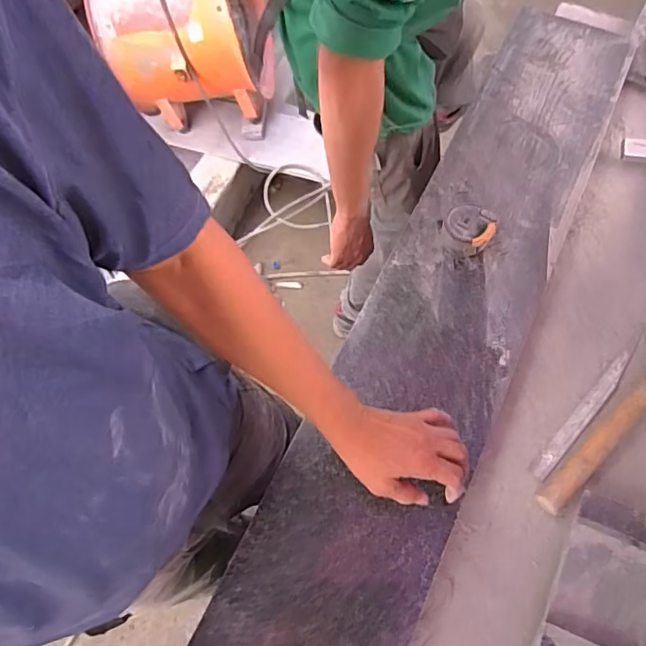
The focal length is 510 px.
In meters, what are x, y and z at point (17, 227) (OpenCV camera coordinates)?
(-0.096, -0.029, 0.186)

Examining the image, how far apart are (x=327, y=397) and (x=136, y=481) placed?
21.7 cm

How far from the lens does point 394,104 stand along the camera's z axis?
0.846m

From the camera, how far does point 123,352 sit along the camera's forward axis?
0.251 meters

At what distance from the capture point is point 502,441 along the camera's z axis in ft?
2.120

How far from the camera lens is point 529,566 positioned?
55.7 cm

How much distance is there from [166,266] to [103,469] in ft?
0.553

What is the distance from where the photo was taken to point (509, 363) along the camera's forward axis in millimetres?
651

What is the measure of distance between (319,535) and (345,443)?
0.487ft

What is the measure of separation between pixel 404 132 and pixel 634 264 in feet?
1.395

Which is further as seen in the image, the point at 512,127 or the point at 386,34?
the point at 512,127

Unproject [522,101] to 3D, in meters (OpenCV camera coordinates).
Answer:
(0.342, -0.370, 0.881)

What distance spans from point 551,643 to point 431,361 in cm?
35.4

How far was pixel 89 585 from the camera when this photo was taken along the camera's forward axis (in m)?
0.329

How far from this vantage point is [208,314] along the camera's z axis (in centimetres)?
42.1

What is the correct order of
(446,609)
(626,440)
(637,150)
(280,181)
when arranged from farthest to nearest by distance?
(280,181)
(637,150)
(626,440)
(446,609)

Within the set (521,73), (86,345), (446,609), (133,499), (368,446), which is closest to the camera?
(86,345)

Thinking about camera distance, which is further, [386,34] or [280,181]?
[280,181]

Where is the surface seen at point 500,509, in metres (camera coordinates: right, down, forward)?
(0.227, 0.239, 0.599)

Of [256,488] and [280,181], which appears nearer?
[256,488]

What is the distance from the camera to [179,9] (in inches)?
57.16

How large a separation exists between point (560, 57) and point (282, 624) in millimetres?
1012

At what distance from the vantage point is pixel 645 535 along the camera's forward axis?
0.540 meters
